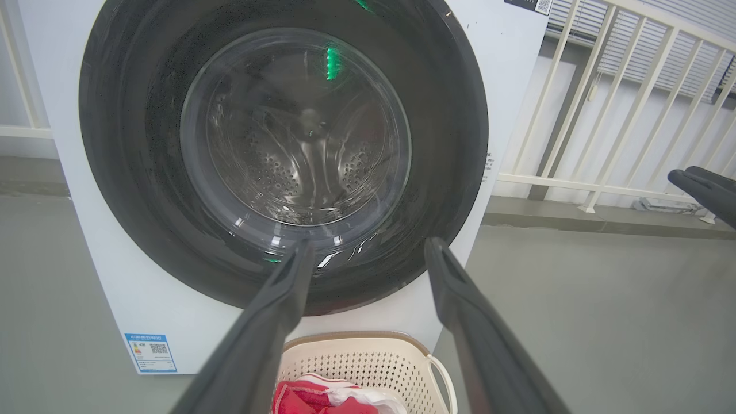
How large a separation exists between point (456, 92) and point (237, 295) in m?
0.415

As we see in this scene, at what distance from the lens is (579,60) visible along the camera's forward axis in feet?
4.674

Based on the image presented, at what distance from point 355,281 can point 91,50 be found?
1.369 feet

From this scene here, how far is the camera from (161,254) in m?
0.377

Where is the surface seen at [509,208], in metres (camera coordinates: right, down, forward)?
(0.769, -0.088, 1.533)

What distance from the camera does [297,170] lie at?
43.7 centimetres

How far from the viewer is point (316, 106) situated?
1.272 feet

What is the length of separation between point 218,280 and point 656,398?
1.043m

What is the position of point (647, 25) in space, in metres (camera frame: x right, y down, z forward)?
(1.367, -0.982, 1.268)

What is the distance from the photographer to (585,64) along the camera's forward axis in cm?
142.6

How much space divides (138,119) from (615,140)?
2160 millimetres

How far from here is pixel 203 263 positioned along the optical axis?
39.6cm

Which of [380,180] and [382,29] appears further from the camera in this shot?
[380,180]

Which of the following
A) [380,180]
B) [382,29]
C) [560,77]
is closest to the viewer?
[382,29]

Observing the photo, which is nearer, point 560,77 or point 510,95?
point 510,95

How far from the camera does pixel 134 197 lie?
339mm

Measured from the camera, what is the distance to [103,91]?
0.282 meters

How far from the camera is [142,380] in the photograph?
0.538 meters

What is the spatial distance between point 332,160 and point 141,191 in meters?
0.251

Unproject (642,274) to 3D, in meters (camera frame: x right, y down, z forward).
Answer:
(1.232, 0.223, 1.217)

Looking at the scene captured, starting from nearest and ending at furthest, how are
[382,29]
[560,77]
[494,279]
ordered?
[382,29], [494,279], [560,77]

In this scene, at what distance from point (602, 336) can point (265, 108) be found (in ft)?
3.620

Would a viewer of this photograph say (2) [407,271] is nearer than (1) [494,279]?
Yes
